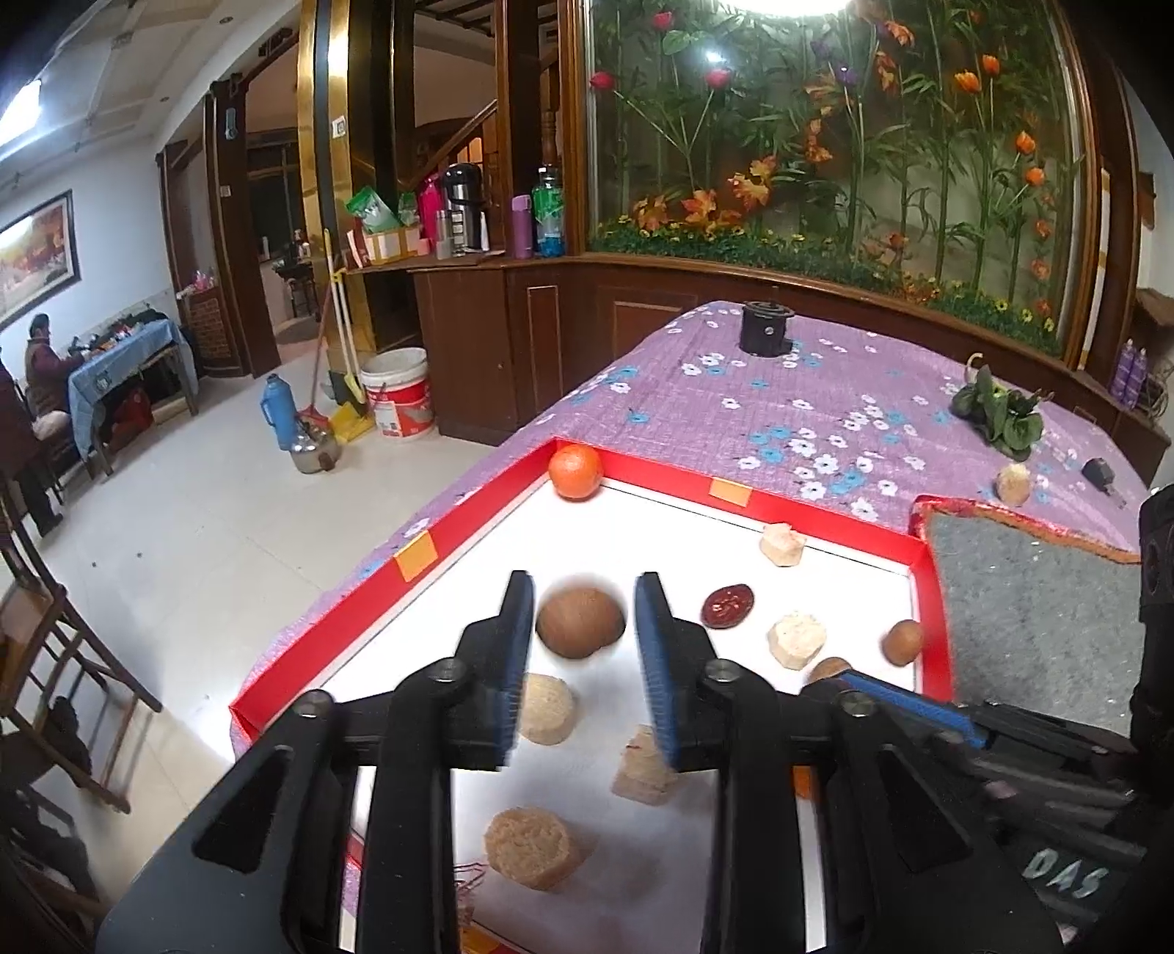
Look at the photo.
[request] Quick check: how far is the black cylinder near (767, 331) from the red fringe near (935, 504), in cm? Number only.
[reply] 32.1
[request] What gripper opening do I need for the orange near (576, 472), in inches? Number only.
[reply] 1.3
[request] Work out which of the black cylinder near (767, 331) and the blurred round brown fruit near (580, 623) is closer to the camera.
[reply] blurred round brown fruit
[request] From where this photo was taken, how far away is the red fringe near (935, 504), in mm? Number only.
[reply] 264
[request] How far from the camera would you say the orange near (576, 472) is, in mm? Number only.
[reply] 279
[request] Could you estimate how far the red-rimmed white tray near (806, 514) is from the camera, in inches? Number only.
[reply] 9.7
